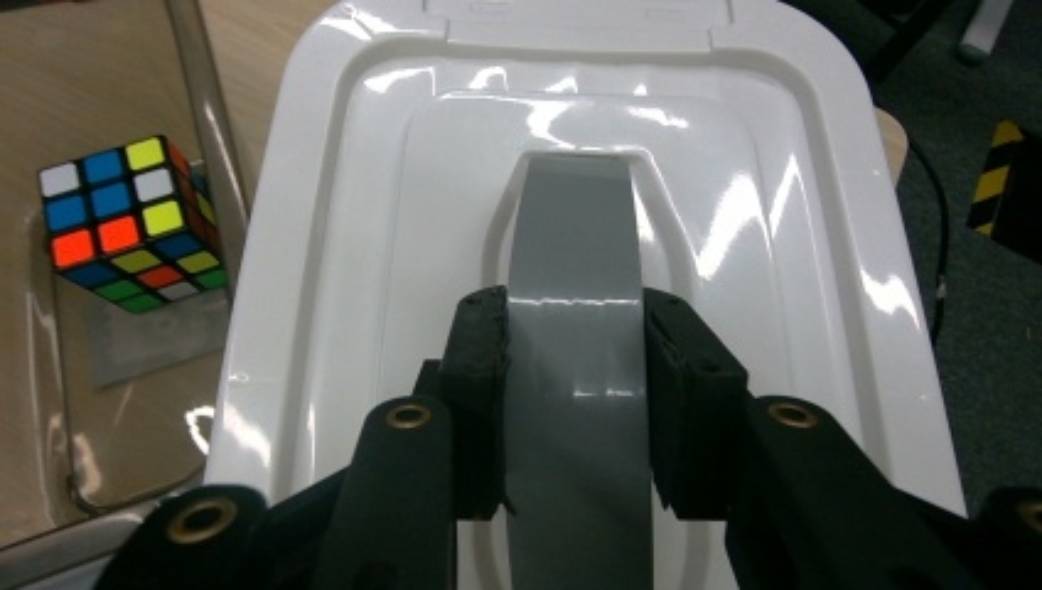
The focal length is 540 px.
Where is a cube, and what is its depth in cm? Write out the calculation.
Pixel: (129, 210)
Opposite edges: (107, 150), (154, 307)
Span in pixels = sqrt((154 - 107)**2 + (307 - 150)**2) = 164 px
Real span ~ 7.8 cm
Distance = focal length * real span / span in pixels = 540 * 7.8 / 164 = 25.7 cm
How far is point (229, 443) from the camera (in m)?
0.137
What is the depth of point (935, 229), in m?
1.091
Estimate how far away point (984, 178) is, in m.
1.153
